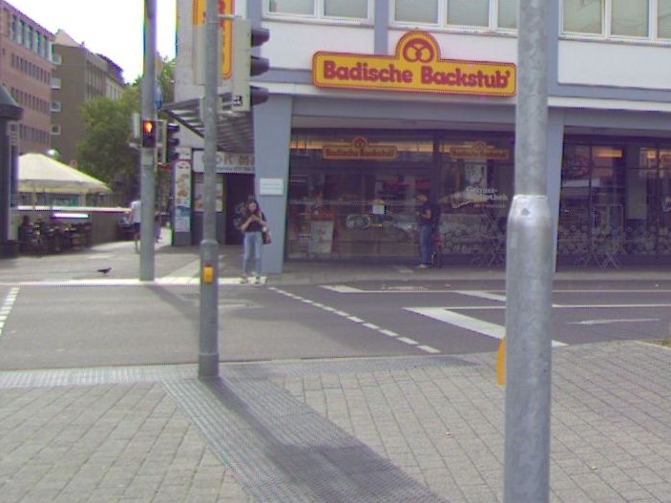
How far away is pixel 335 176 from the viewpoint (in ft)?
105

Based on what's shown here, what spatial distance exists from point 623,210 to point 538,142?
24.9 m

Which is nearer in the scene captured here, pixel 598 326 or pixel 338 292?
pixel 598 326

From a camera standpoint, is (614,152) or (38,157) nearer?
(614,152)

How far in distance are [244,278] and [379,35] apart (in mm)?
6608

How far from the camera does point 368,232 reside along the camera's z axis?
29.5 m

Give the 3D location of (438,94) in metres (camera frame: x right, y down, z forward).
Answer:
(2.33, -3.44, 21.38)

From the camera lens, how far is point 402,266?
1986 cm

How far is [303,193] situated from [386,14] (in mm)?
9621

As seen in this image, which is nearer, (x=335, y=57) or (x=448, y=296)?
(x=448, y=296)

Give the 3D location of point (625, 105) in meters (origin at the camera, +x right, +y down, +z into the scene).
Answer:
(6.84, -3.35, 21.53)

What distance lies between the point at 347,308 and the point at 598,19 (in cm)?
1181

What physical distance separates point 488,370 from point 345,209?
21.5m

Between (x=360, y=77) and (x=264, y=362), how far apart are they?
1288cm

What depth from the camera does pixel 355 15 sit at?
20.8m

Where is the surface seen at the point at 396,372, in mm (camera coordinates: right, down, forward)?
(534, 997, 8199)

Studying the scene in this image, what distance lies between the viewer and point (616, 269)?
1907 cm

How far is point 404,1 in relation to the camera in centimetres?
2097

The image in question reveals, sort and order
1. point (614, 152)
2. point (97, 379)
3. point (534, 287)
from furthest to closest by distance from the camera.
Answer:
point (614, 152)
point (97, 379)
point (534, 287)

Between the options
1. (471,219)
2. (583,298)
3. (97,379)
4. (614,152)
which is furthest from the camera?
(614,152)

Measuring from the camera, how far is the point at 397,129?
29.0m

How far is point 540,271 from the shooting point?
9.98ft

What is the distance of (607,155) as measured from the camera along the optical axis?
1040 inches
